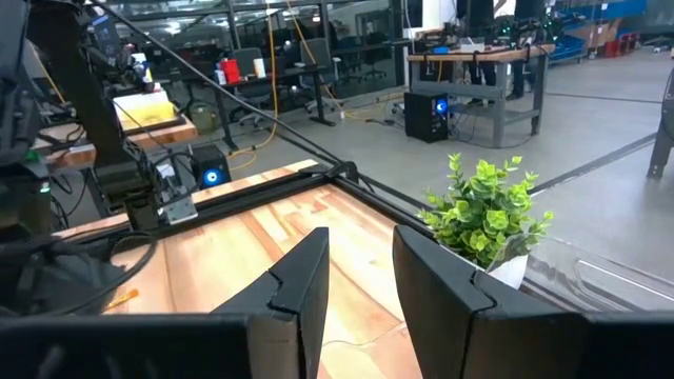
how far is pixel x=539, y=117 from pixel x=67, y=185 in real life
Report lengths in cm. I'd say 401 centimetres.
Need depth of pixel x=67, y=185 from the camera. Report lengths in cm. I'd estimate 224 centimetres.
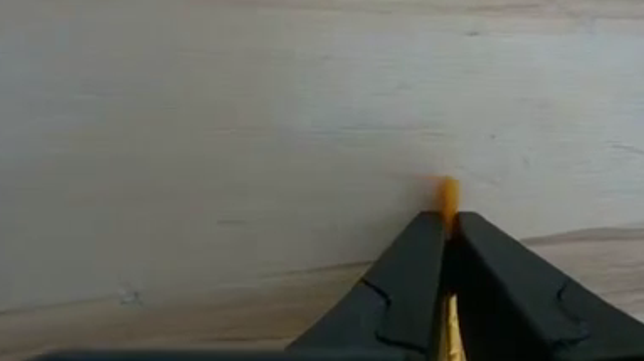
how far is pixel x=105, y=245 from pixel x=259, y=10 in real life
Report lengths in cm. I'd say 4 centimetres.
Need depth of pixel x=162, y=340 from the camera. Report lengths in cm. I'd estimate 9 centimetres.
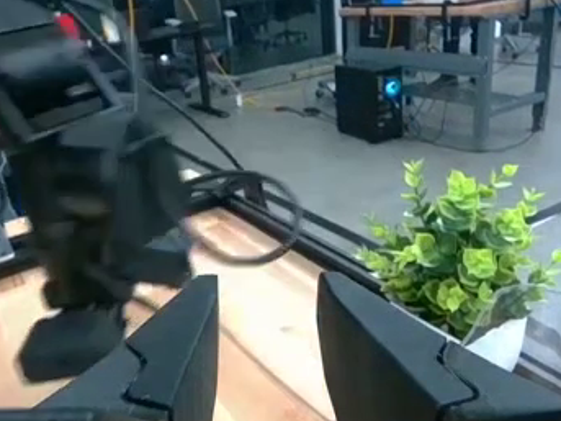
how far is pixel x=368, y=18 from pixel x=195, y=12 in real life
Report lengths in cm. I'd say 177 centimetres.
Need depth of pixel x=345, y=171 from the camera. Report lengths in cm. I'd estimate 317 centimetres.
